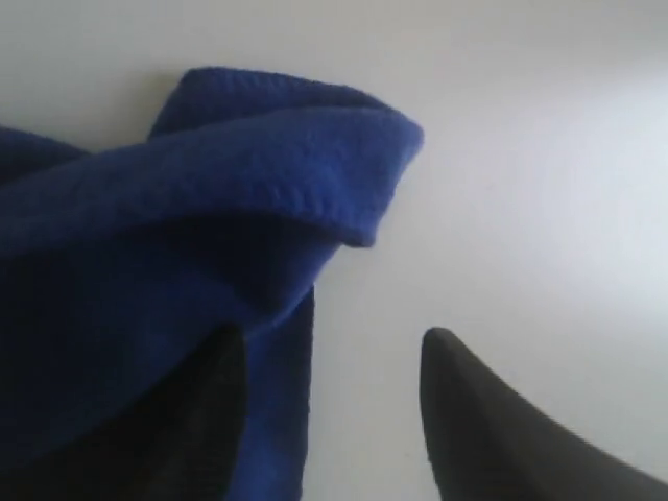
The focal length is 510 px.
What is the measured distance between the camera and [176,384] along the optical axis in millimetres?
87

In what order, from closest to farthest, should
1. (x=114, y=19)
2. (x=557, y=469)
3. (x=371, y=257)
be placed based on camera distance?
(x=557, y=469)
(x=114, y=19)
(x=371, y=257)

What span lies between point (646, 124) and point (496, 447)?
0.752 feet

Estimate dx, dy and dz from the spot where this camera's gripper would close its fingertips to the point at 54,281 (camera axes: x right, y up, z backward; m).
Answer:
(-0.073, 0.019, -0.017)

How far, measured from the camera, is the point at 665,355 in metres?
0.264

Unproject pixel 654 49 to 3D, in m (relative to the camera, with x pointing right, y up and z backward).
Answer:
(0.153, 0.086, -0.246)

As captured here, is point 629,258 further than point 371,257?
Yes

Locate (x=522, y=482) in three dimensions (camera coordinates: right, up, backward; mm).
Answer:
(23, -31, -64)

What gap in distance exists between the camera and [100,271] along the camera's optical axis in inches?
5.58

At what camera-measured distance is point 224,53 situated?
15.6cm

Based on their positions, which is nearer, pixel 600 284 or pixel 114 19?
pixel 114 19

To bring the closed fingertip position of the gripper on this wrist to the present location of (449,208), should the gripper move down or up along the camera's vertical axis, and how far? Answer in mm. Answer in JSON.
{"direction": "up", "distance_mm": 41}

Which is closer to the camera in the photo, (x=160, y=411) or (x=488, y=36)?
(x=160, y=411)

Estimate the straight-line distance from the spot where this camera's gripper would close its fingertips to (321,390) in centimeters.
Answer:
6.0

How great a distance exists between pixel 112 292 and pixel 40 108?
0.171ft

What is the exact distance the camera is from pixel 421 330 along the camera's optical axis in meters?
0.193

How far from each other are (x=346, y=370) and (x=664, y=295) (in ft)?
0.595

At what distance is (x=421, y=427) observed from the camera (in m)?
0.195

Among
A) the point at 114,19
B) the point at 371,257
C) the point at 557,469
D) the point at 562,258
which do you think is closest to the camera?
the point at 557,469

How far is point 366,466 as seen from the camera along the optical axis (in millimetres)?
185

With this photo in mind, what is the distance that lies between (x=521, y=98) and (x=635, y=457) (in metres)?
0.187

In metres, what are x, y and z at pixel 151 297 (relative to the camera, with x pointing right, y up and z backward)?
(-0.052, -0.019, -0.148)

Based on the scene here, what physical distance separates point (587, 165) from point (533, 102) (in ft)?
0.138

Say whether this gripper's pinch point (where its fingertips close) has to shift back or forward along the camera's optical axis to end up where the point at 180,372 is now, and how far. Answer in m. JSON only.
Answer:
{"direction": "back", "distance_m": 0.028}

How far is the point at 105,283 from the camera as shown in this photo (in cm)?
14.3

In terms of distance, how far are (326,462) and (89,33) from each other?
0.497 feet

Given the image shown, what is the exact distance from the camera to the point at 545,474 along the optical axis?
6.5 centimetres
